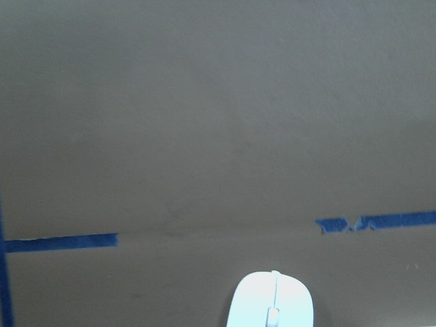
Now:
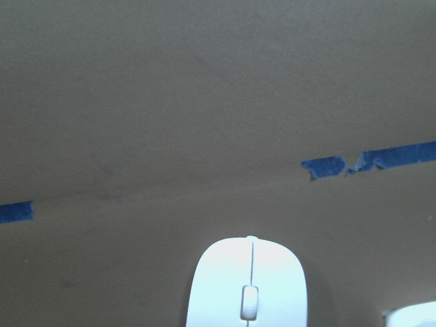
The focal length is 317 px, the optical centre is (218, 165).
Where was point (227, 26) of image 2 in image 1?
[269, 121]
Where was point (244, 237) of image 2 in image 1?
[270, 271]
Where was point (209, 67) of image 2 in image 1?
[254, 148]
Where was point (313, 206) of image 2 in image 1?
[322, 252]
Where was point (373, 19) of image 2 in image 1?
[374, 124]
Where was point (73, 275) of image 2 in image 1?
[143, 289]
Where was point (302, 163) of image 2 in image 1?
[315, 221]
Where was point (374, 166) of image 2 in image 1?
[368, 227]
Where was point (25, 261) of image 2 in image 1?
[108, 276]
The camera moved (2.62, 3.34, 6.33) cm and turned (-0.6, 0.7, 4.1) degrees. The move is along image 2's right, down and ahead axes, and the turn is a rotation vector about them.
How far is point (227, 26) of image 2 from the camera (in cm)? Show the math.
In image 1: (269, 121)
Lens distortion: small
Corrected for the turn = (269, 121) rotated by (0.6, -0.7, -4.1) degrees = (262, 114)
Disparity in y = 114 − 26 = 88 px
Pixels from centre = 114 − 165 = -51 px
Depth = (focal length × move down − pixels from centre × move ahead) / disparity = (317 × 3.34 − (-51) × 6.33) / 88 = (1058.78 − (-322.83)) / 88 = 1381.61 / 88 = 15.7 cm
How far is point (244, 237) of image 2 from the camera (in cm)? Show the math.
In image 1: (270, 271)
Lens distortion: small
Corrected for the turn = (270, 271) rotated by (0.6, -0.7, -4.1) degrees = (273, 263)
Disparity in x = 273 − 244 = 29 px
Pixels from centre = 273 − 218 = 55 px
Depth = (focal length × move right − pixels from centre × move ahead) / disparity = (317 × 2.62 − 55 × 6.33) / 29 = (830.54 − 348.15) / 29 = 482.39 / 29 = 16.6 cm
